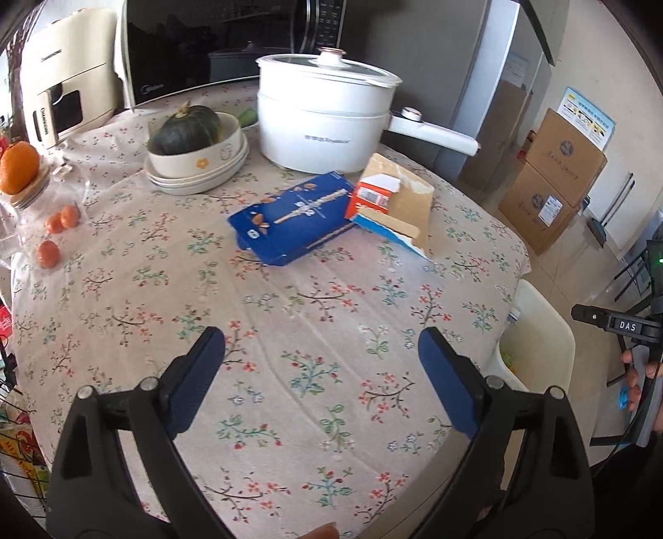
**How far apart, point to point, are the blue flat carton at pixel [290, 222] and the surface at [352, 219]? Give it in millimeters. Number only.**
76

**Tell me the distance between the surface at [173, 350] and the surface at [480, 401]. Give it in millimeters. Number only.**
243

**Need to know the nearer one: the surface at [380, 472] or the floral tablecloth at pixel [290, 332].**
surface at [380, 472]

